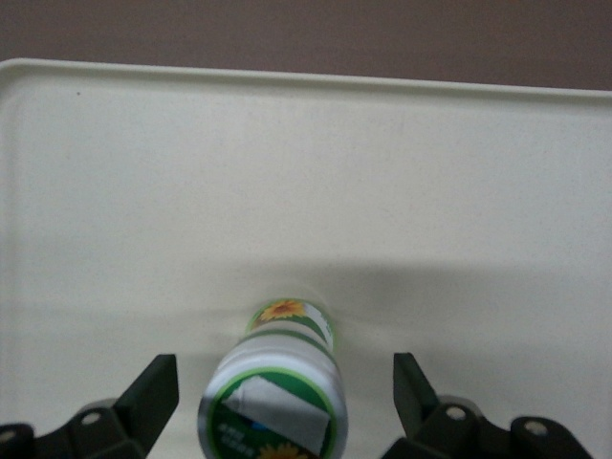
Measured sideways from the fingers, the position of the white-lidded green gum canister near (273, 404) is 3 mm left.
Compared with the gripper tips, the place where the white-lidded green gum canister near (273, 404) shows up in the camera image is lower.
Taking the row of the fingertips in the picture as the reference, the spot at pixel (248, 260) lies above it.
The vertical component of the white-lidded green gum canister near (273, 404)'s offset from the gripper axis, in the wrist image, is 4 mm down.
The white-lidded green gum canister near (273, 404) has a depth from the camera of 128 mm.
